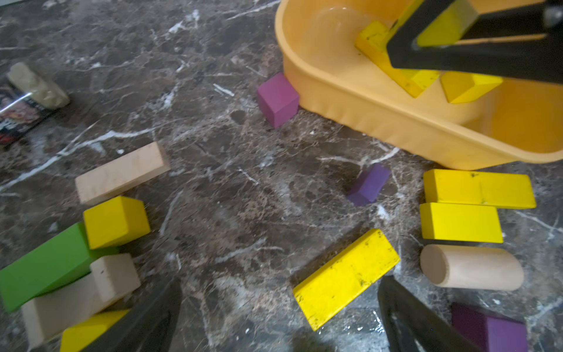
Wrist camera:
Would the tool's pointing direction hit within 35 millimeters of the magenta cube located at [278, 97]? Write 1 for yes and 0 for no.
0
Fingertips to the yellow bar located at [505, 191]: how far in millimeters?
229 millimeters.
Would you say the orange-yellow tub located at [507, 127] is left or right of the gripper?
Right.
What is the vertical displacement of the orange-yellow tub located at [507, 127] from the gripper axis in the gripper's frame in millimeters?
40 millimeters up.
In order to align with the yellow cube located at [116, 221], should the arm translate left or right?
Left.
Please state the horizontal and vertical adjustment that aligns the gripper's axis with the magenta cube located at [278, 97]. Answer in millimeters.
1 millimeter left; 65 millimeters up.
